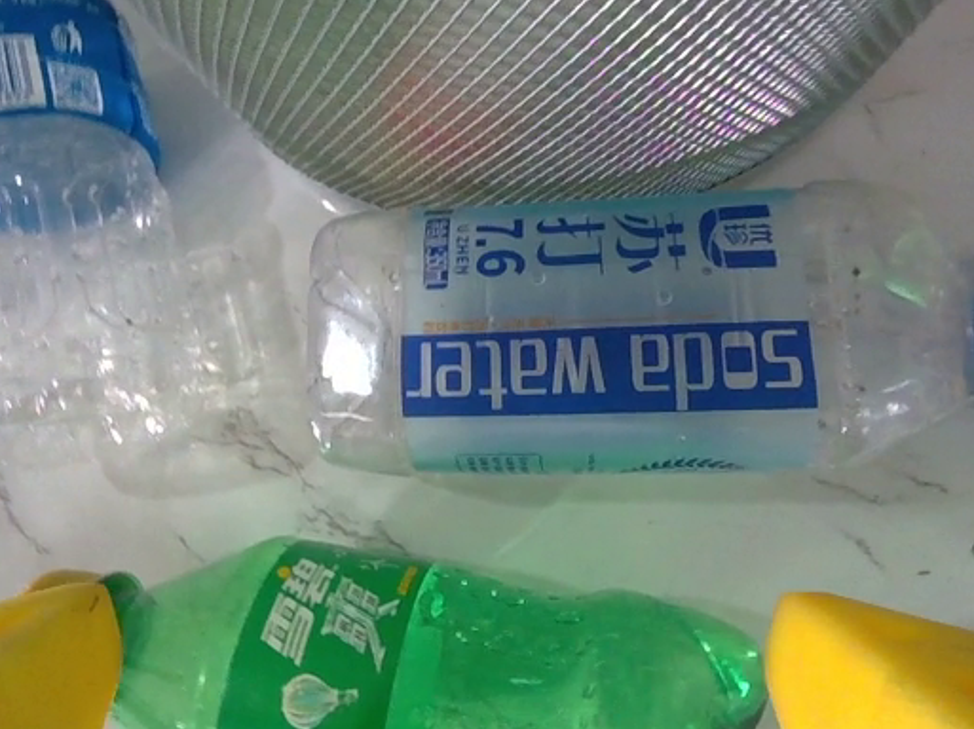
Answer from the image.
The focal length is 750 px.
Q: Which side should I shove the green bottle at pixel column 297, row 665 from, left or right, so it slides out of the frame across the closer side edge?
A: right
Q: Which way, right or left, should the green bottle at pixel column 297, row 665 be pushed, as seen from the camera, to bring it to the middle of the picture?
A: right
